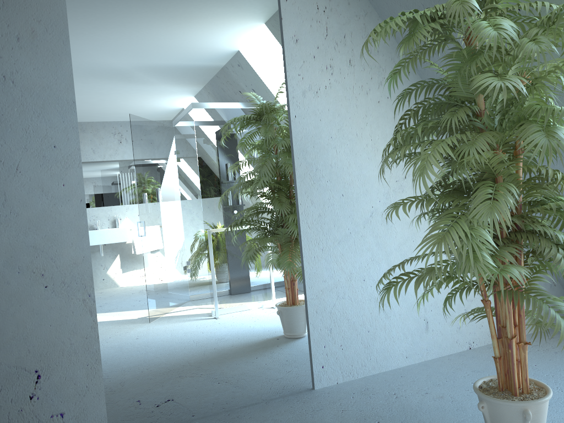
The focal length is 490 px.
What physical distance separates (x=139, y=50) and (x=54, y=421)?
1798 millimetres

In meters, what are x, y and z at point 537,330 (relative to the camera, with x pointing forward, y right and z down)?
(2.11, 1.11, 0.51)

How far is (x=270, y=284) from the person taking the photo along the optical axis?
8.78ft

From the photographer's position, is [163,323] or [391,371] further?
[391,371]

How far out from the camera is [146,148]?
243 cm

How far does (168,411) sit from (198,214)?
39.3 inches

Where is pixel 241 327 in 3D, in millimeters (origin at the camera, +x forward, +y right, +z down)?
(2607, -216, 622)

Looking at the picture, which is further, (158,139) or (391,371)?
(391,371)

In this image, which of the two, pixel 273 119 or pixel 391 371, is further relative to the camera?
pixel 391 371

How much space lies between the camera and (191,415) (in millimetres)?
2497

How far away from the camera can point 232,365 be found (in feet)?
8.48

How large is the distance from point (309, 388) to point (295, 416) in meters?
0.33

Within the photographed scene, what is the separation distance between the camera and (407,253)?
3.01 meters

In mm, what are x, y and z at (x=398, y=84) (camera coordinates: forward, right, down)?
(3006, 717, -781)

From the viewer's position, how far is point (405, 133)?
6.28 feet

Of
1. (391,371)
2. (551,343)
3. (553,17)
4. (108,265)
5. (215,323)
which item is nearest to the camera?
(553,17)

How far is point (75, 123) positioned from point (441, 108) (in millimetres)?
1684

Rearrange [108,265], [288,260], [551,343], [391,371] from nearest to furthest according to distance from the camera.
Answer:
[108,265]
[288,260]
[391,371]
[551,343]

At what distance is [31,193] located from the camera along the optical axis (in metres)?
2.21

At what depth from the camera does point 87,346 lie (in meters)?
2.30

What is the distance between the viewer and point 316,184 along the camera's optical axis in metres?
2.78

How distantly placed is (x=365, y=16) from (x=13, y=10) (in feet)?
6.15

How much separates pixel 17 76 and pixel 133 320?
125 cm
